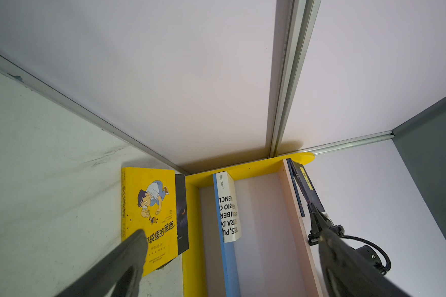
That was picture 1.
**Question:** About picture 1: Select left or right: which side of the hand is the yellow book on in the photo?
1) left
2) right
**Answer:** 1) left

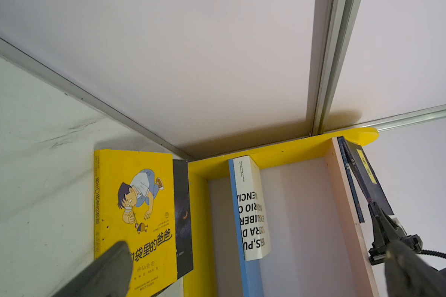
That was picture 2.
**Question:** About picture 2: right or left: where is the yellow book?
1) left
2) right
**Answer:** 1) left

